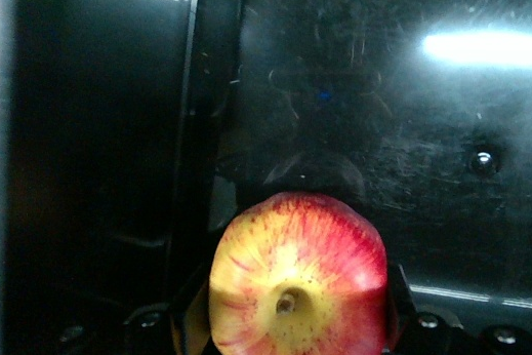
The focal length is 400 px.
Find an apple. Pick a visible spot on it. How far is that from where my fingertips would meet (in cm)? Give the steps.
Where the fingertips would meet: at (300, 298), depth ≈ 16.4 cm
Apple: at (299, 274), depth ≈ 13.3 cm
Ahead = object depth − fingertip depth = 13.3 − 16.4 = -3.1 cm
Right of the fingertips ≈ 0.2 cm
Down from the fingertips ≈ -2.0 cm
Straight-line distance = √(ahead² + right² + down²) = √((-3.1)² + 0.2² + (-2.0)²) = 3.7 cm
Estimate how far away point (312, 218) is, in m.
0.14
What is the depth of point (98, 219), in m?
0.14
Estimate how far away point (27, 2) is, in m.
0.09
